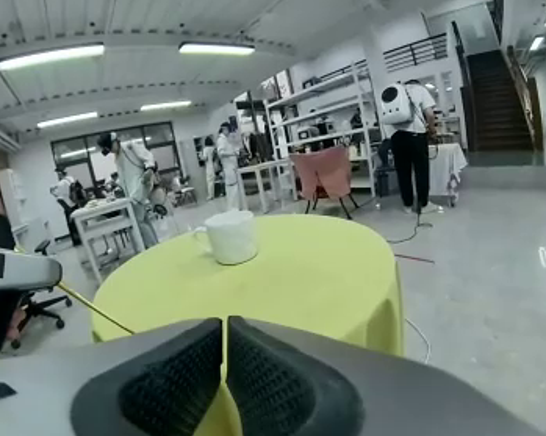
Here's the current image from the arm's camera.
the surface at [409, 10] depth: 2.9 metres.
farther one between the surface at [129, 11] and the surface at [266, 49]: The surface at [266, 49].
camera depth of the surface at [127, 92]: 3.9 metres.
